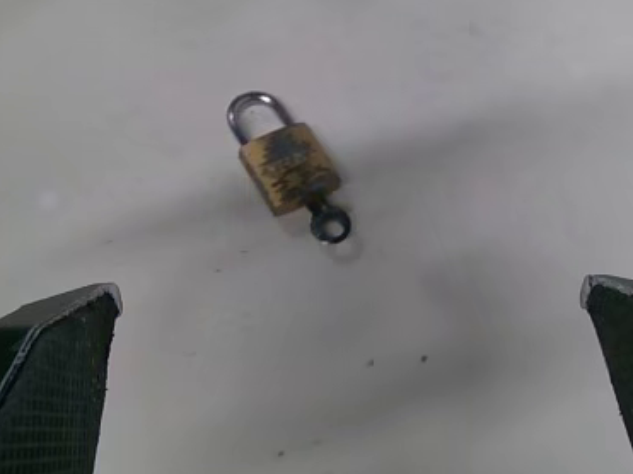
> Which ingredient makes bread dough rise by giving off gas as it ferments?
Yeast
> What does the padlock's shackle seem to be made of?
It seems to be made of shiny metal, probably steel.
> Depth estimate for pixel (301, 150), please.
20.1cm
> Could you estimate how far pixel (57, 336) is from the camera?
7.7cm
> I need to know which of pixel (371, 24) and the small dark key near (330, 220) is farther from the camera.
Pixel (371, 24)
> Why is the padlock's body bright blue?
The padlock's body isn't blue; it's a worn yellowish-brown with dark patches.
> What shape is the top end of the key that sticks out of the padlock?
A round ring
